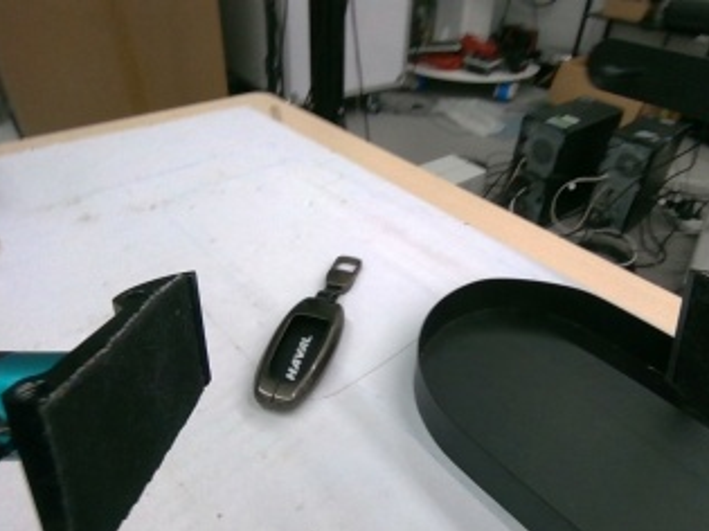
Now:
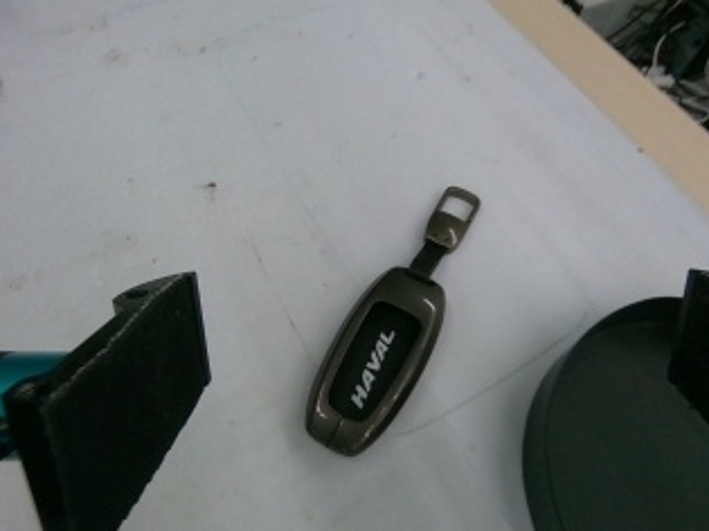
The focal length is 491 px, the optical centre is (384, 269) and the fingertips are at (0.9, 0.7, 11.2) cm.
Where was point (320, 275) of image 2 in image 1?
[254, 318]
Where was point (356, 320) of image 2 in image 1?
[282, 328]
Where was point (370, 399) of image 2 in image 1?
[299, 374]
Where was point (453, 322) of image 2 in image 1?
[351, 329]
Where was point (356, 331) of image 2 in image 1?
[283, 334]
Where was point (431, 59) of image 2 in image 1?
[317, 194]
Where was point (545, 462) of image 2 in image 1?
[428, 383]
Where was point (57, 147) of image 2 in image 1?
[46, 272]
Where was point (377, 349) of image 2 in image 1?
[300, 346]
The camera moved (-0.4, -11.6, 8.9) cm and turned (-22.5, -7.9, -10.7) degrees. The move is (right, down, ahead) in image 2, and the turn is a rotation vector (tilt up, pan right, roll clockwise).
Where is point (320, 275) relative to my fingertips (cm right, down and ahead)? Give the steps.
Match in image 1: (254, 318)
Lens distortion: small
Corrected for the turn = (254, 318) rotated by (22.5, 7.9, 10.7) degrees = (332, 103)
Parallax in y = 103 - 275 = -172 px
Pixels from centre = 103 - 269 = -166 px
Depth = (focal length · move down - pixels from centre · move ahead) / parallax = (491 · (-11.6) - (-166) · 8.9) / (-172) = (-5695.6 - (-1477.4)) / (-172) = -4218.2 / (-172) = 24.5 cm
Right of the camera = (x - centre x) · depth / focal length = (320 - 384) · 24.5 / 491 = -3.2 cm
Down from the camera = (y - centre y) · depth / focal length = (275 - 269) · 24.5 / 491 = 0.3 cm
From the fingertips = (right, down, depth) - fingertips = (-3.2, 0.3, 24.5) - (0.9, 0.7, 11.2) = (-4.1, -0.4, 13.3) cm
Between the fingers? no
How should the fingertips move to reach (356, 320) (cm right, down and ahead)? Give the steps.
Match in image 1: (282, 328)
Lens distortion: small
Corrected for the turn = (282, 328) rotated by (22.5, 7.9, 10.7) degrees = (358, 119)
Parallax in y = 119 - 320 = -201 px
Pixels from centre = 119 - 269 = -150 px
Depth = (focal length · move down - pixels from centre · move ahead) / parallax = (491 · (-11.6) - (-150) · 8.9) / (-201) = (-5695.6 - (-1335)) / (-201) = -4360.6 / (-201) = 21.7 cm
Right of the camera = (x - centre x) · depth / focal length = (356 - 384) · 21.7 / 491 = -1.2 cm
Down from the camera = (y - centre y) · depth / focal length = (320 - 269) · 21.7 / 491 = 2.3 cm
From the fingertips = (right, down, depth) - fingertips = (-1.2, 2.3, 21.7) - (0.9, 0.7, 11.2) = (-2.1, 1.6, 10.5) cm
Between the fingers? no
